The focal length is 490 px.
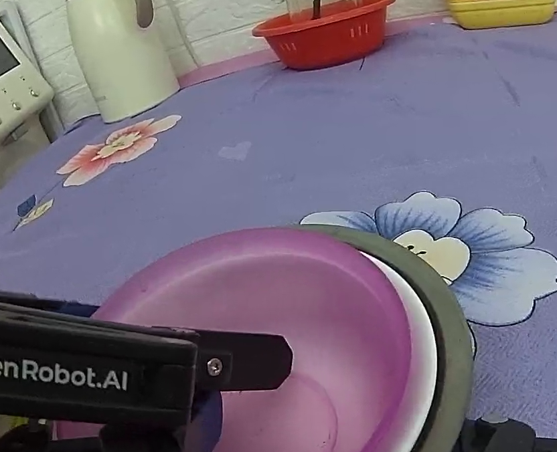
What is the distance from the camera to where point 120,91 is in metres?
0.682

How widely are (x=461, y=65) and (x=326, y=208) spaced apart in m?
0.264

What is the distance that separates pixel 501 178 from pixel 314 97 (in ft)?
0.848

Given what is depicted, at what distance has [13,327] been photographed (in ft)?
0.279

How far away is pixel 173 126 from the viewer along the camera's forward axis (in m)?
0.554

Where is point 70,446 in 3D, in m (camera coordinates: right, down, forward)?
(-0.041, 0.041, 0.084)

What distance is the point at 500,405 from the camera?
14.5cm

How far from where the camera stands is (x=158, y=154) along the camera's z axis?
48.4 cm

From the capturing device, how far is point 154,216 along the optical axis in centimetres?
35.7

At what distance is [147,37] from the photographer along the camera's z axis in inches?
26.41

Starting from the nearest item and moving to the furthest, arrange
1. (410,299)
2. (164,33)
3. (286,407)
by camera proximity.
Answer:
(410,299)
(286,407)
(164,33)

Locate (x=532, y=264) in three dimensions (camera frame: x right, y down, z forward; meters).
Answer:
(0.109, 0.015, 0.195)

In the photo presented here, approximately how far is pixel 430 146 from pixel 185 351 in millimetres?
266

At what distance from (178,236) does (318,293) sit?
0.189 m

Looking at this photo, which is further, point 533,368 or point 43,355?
point 533,368

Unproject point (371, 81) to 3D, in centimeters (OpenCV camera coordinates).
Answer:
(8.9, -14.5, 47.6)

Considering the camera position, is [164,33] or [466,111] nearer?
[466,111]

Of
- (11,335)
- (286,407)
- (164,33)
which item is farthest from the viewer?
(164,33)

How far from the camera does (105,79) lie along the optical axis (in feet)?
2.217

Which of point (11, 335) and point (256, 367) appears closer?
point (11, 335)

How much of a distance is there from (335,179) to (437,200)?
7.6 cm

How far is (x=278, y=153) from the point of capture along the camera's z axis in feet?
1.257

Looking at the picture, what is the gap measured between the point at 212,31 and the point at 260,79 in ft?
0.666
